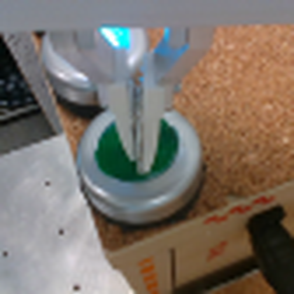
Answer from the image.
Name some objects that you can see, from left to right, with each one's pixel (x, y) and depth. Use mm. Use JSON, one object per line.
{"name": "white perforated metal plate", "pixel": [50, 243], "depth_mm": 658}
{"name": "silver round push light", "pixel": [68, 82], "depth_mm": 218}
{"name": "silver round push light", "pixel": [145, 201], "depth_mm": 182}
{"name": "black plastic handle", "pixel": [271, 243], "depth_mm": 260}

